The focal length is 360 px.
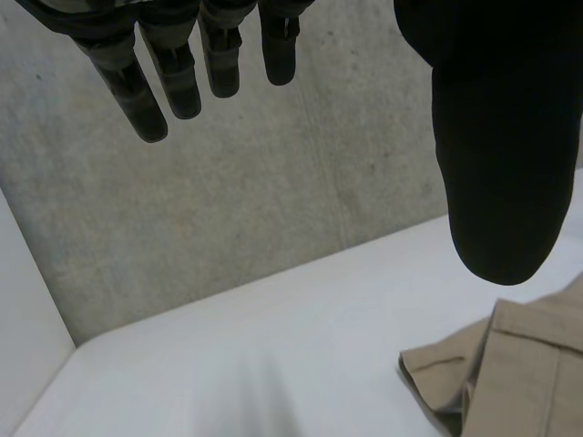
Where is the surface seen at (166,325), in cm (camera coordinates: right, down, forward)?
(-22.8, 18.8, 64.4)

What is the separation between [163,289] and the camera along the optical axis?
0.71 meters

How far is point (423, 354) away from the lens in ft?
1.13

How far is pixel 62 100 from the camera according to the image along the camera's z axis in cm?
61.6

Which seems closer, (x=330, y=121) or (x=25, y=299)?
(x=25, y=299)

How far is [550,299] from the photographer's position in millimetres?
387

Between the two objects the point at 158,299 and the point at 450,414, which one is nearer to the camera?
the point at 450,414

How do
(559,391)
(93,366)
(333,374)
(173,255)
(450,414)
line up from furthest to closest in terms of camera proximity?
(173,255) → (93,366) → (333,374) → (450,414) → (559,391)

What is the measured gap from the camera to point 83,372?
1.831 ft

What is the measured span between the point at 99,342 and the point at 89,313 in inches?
2.59

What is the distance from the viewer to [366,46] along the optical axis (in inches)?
27.82

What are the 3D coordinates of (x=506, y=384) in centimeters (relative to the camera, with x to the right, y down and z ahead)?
(13.1, 10.0, 21.7)

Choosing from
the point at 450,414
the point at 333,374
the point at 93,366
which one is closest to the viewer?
the point at 450,414

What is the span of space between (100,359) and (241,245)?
0.31 m

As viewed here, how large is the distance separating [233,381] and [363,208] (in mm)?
460

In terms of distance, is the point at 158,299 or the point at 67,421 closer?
the point at 67,421

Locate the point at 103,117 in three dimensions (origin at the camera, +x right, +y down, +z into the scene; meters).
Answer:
(-0.337, -0.185, 0.634)

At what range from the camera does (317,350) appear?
43.9 centimetres

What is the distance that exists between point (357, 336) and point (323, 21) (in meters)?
0.58

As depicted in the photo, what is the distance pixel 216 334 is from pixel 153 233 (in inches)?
9.78

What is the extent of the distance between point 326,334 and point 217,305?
10.86 inches

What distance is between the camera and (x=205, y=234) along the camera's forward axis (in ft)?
2.31

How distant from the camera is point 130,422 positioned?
0.41 m
